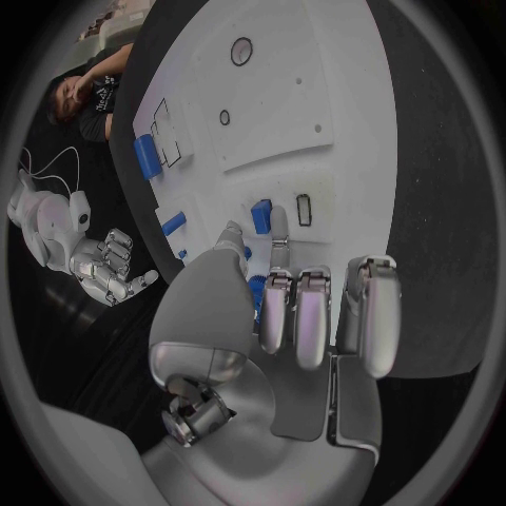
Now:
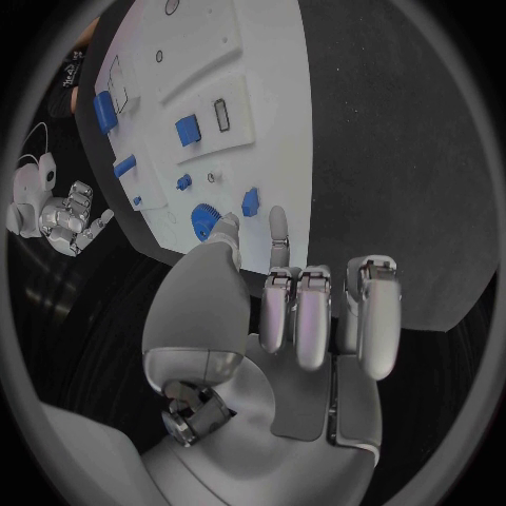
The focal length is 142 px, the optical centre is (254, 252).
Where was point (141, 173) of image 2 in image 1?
[191, 230]
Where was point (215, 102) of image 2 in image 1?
[298, 196]
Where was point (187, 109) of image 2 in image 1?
[259, 190]
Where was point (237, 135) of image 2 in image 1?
[318, 233]
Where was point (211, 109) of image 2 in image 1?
[292, 201]
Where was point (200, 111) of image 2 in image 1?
[278, 198]
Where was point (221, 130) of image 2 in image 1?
[301, 224]
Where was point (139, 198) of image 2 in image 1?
[185, 252]
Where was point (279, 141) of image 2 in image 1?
[356, 243]
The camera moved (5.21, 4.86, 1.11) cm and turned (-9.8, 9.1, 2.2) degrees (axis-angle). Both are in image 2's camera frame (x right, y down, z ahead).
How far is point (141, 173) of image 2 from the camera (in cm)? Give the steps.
Match in image 1: (191, 230)
Lens distortion: too large to triangulate
Depth by eye ≈ 17.9 cm
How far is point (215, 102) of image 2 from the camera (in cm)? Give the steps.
Match in image 1: (298, 196)
Lens distortion: too large to triangulate
Depth by eye ≈ 9.7 cm
